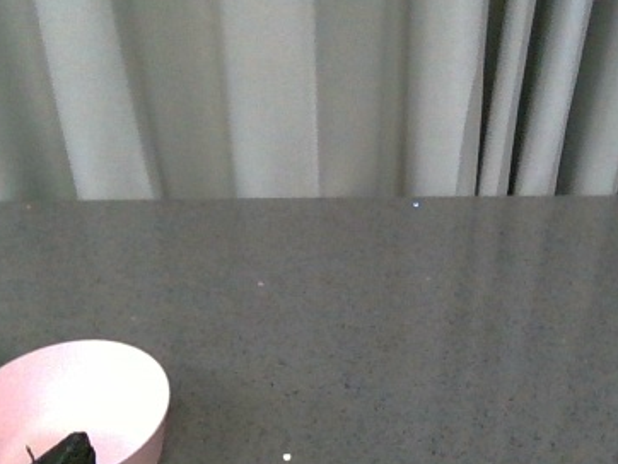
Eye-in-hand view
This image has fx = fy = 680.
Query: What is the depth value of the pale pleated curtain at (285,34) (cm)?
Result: Approximately 64.3 centimeters.
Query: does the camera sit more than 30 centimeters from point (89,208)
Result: Yes
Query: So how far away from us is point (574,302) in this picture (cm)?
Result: About 54.7 centimeters from the camera.
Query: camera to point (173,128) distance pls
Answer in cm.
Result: Roughly 72.2 centimeters.
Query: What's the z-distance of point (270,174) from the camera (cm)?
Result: 71.9 centimeters from the camera.
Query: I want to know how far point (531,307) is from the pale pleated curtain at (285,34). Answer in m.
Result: It comes to 0.329 meters.
